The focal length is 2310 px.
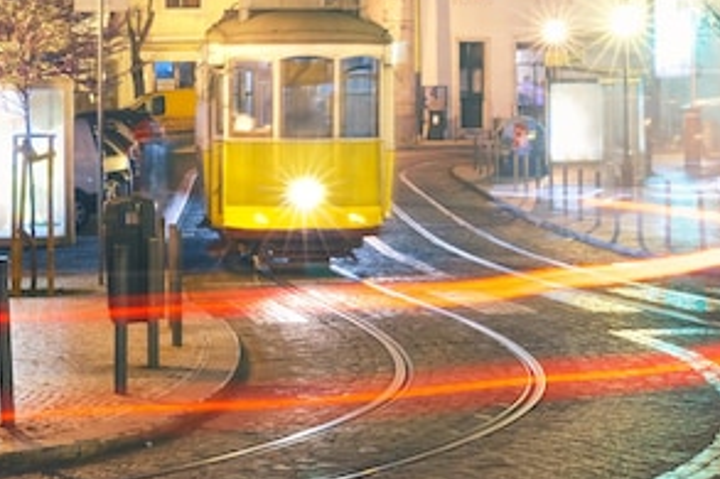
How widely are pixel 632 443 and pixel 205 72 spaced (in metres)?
17.2

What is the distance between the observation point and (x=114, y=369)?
16526 mm

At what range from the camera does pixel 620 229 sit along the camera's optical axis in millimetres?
34657

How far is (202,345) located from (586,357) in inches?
122

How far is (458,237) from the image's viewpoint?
34.7 m

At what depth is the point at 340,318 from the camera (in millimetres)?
22424

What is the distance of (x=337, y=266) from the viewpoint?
29365mm

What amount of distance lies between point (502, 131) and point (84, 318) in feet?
111

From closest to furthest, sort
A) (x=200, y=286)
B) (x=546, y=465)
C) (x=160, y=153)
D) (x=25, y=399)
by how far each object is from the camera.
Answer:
1. (x=546, y=465)
2. (x=25, y=399)
3. (x=200, y=286)
4. (x=160, y=153)

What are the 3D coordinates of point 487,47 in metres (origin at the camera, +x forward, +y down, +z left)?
(75.90, -6.29, -4.20)

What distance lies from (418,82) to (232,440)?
200 ft

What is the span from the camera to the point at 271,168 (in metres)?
28.0

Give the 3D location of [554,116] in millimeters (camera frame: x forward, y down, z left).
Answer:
(42127, -2244, -3543)

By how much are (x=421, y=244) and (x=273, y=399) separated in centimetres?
1729

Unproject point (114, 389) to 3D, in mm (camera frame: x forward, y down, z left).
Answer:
(15668, 1013, 1658)

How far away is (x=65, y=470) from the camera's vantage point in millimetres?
12878

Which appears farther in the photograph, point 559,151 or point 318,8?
point 559,151

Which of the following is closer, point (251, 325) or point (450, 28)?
point (251, 325)

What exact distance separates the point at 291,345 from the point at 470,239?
1445cm

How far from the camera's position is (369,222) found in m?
28.4

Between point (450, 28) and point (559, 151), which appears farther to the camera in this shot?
point (450, 28)

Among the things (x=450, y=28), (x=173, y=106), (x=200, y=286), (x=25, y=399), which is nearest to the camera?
(x=25, y=399)

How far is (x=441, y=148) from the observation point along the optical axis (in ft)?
229
